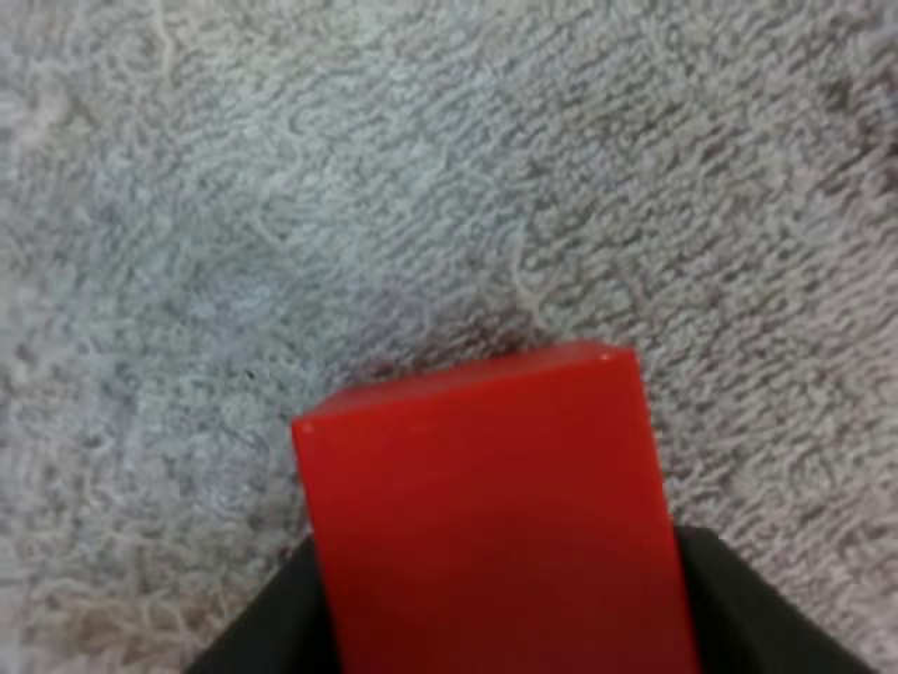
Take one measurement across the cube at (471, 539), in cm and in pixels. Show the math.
Real size: about 3.8 cm
Edges: (322, 570), (666, 501)
Size in pixels = sqrt((666 - 322)^2 + (570 - 501)^2) = 351 px
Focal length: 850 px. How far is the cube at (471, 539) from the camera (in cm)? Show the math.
Depth = focal length * real size / size in pixels = 850 * 3.8 / 351 = 9.2 cm
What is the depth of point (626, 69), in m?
0.119
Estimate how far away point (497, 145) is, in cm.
12.2
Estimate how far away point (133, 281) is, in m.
0.123
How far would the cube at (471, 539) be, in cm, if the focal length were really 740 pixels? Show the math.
Depth = focal length * real size / size in pixels = 740 * 3.8 / 351 = 8.0 cm
